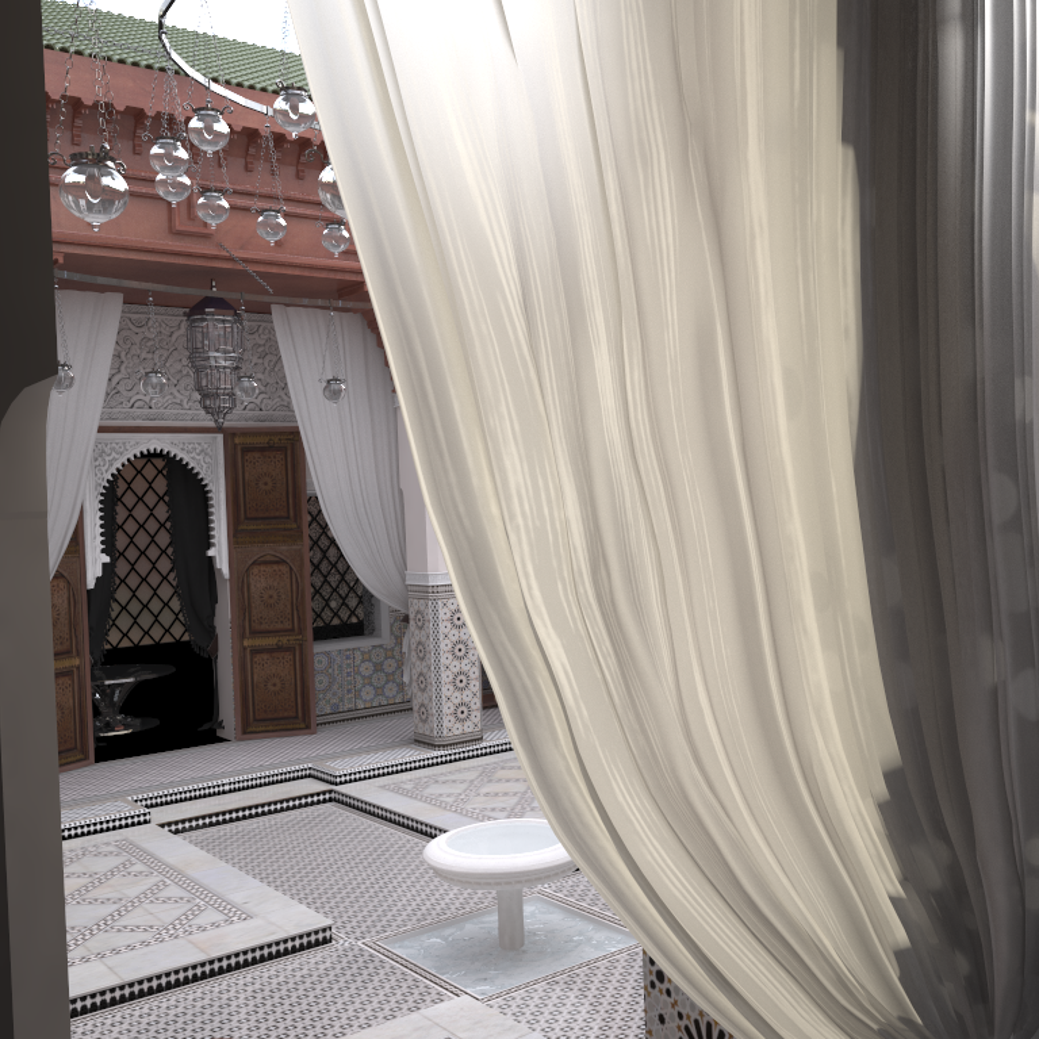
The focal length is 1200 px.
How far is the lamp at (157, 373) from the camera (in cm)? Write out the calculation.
Edges: (148, 292), (167, 387)
Real size ≈ 30.6 cm
Size in the image = √((167 - 148)² + (387 - 292)²) = 97 px
Depth = focal length × real size / size in the image = 1200 × 30.6 / 97 = 378.6 cm
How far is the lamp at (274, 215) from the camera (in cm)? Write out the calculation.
Edges: (265, 114), (282, 237)
Real size ≈ 33.4 cm
Size in the image = √((282 - 265)² + (237 - 114)²) = 124 px
Depth = focal length × real size / size in the image = 1200 × 33.4 / 124 = 323.2 cm
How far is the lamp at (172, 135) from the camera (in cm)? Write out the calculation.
Edges: (154, 76), (176, 204)
Real size ≈ 30.1 cm
Size in the image = √((176 - 154)² + (204 - 76)²) = 130 px
Depth = focal length × real size / size in the image = 1200 × 30.1 / 130 = 277.8 cm
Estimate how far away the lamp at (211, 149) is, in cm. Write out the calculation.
Edges: (209, 90), (209, 226)
Real size ≈ 34.1 cm
Size in the image = 226 - 90 = 136 px
Depth = focal length × real size / size in the image = 1200 × 34.1 / 136 = 300.9 cm
